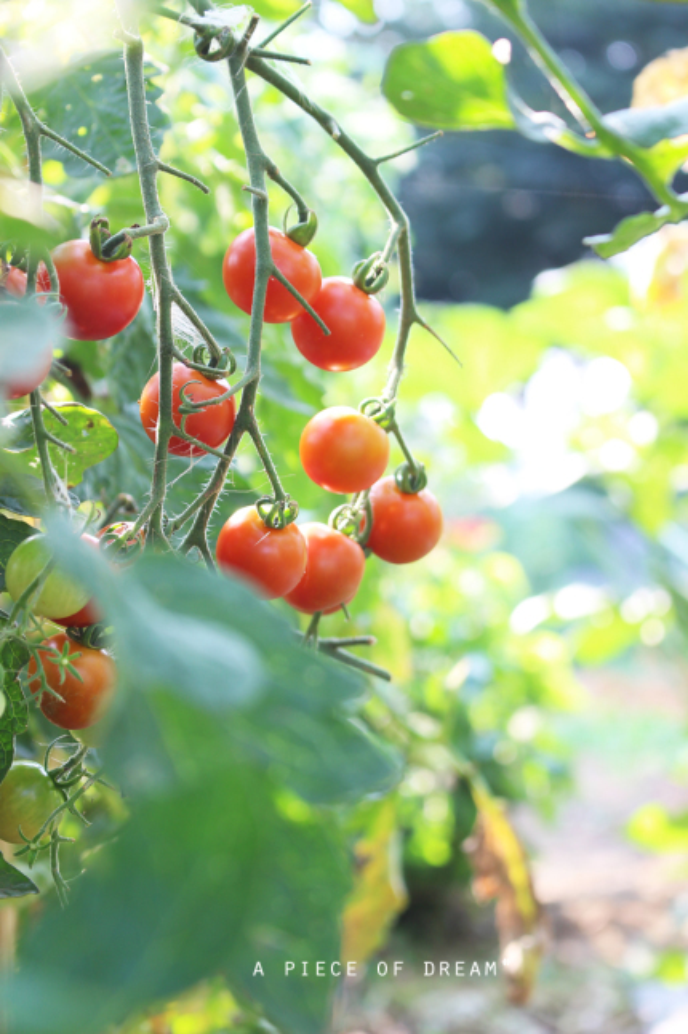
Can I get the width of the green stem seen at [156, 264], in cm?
0.5
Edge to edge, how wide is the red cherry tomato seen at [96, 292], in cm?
2.8
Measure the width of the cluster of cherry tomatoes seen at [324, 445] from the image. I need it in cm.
5.5
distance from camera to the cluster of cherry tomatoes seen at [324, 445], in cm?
38.3
